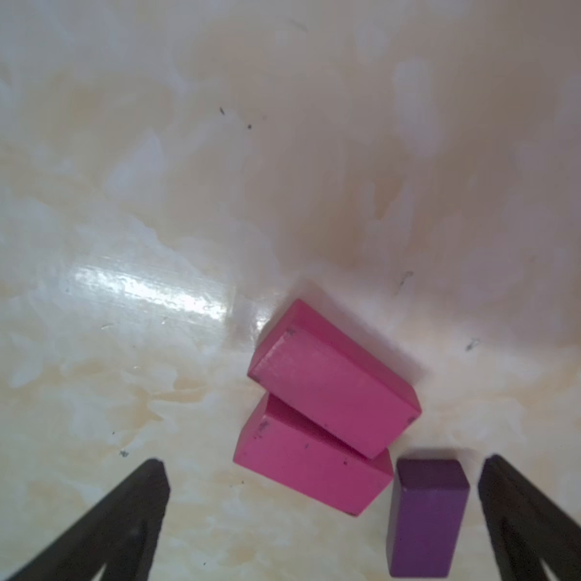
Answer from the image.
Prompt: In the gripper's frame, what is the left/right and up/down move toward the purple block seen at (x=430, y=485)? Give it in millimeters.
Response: Right: 47 mm and down: 43 mm.

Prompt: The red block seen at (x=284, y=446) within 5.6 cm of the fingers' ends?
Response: Yes.

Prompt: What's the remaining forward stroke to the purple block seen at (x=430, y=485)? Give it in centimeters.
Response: 2.8 cm.

